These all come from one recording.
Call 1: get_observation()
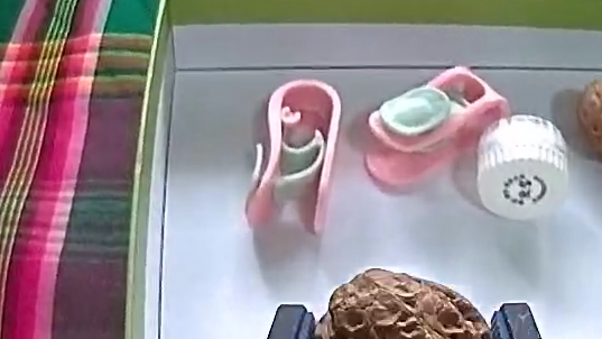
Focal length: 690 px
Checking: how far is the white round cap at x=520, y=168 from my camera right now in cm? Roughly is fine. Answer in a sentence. The camera is 19 centimetres from the white round cap at x=520, y=168.
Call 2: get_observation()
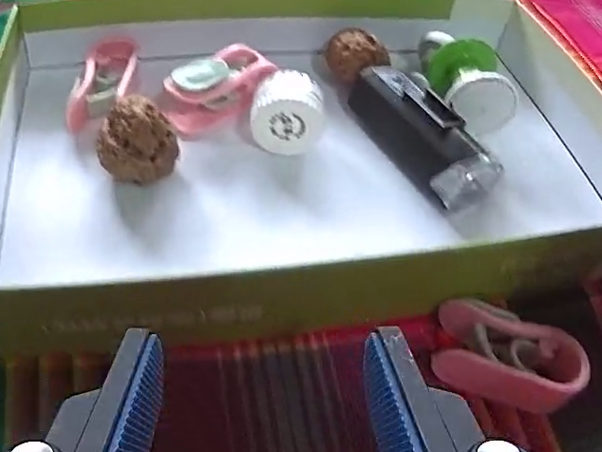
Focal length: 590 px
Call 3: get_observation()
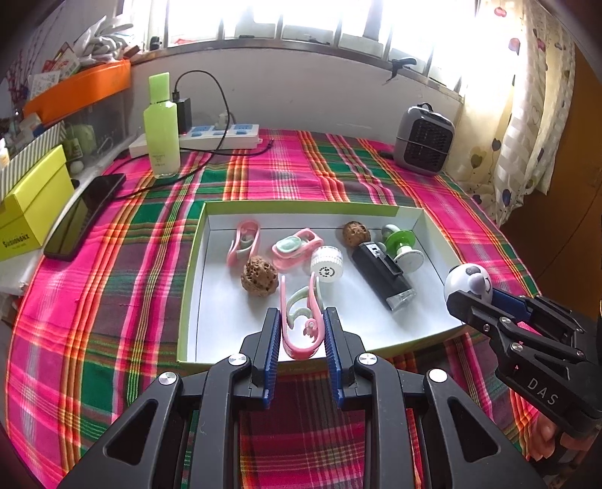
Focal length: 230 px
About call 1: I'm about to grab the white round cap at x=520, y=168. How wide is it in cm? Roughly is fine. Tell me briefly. 3 centimetres or so.
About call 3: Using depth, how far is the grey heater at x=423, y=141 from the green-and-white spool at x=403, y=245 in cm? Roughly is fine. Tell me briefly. Best guess: 29 centimetres.
